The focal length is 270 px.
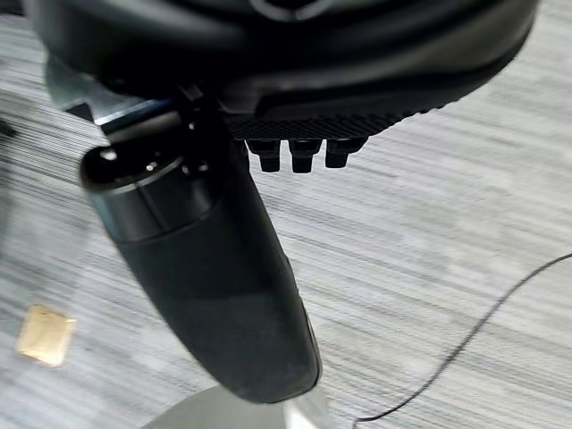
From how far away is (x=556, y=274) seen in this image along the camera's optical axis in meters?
0.551

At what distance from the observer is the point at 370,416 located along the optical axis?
550 millimetres

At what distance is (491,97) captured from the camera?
24.90 inches

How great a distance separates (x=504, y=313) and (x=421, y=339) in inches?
6.89

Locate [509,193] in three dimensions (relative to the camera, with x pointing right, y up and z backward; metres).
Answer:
(0.493, 0.064, -0.591)

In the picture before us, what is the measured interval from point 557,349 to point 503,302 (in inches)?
5.18

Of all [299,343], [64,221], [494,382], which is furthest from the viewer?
[64,221]

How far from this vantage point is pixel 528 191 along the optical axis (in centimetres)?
58.7

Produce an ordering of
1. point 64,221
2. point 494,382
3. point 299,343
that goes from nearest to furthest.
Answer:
1. point 299,343
2. point 494,382
3. point 64,221

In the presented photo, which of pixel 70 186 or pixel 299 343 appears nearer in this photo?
pixel 299 343

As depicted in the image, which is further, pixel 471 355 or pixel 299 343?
pixel 471 355

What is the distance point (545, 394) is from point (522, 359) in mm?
77

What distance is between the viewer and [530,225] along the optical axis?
0.576 meters

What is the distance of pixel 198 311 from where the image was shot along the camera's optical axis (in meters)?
0.058

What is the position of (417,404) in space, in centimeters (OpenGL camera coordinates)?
(26.7, -36.8, -54.3)

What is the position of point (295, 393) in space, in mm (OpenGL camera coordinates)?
(3, -56, -89)

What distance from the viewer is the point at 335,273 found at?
613mm

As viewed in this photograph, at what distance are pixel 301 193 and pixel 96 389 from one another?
678 mm

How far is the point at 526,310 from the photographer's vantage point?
547mm

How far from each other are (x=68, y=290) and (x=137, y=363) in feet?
0.876

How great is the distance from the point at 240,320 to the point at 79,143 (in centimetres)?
95.9

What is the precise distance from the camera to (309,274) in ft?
2.031
